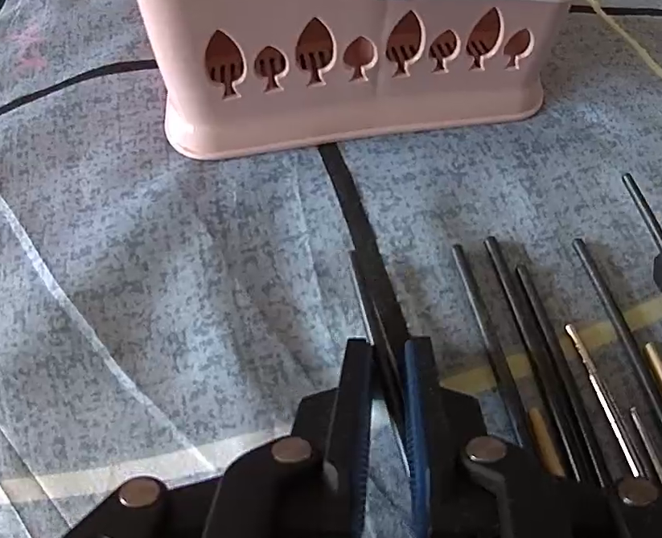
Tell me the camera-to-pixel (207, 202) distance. Around 6.0 inches.
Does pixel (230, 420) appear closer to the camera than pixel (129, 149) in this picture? Yep
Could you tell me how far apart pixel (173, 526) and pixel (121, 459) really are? That's roughly 2.1 inches.
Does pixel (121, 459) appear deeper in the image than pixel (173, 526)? Yep
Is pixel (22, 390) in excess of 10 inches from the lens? Nope
